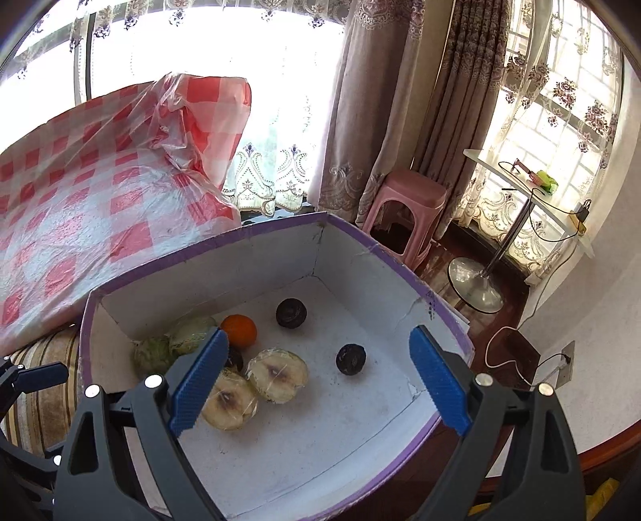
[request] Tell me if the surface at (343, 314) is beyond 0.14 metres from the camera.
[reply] yep
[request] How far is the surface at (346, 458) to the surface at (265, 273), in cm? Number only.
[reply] 25.1
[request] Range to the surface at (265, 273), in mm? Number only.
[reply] 325
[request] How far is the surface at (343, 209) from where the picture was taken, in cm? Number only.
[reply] 119.8
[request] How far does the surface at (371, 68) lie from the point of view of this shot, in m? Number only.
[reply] 0.692
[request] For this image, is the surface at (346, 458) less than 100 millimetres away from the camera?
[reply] nope
